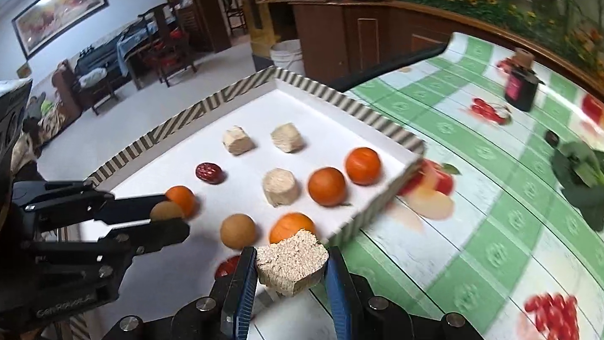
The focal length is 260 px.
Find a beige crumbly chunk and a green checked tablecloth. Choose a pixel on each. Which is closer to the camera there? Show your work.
Beige crumbly chunk: pixel (290, 264), depth ≈ 10.9 cm
Green checked tablecloth: pixel (473, 248), depth ≈ 16.1 cm
Comparison: 10.9 < 16.1
Answer: beige crumbly chunk
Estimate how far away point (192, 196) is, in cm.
22.0
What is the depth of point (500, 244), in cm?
15.5
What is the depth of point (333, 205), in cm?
20.2
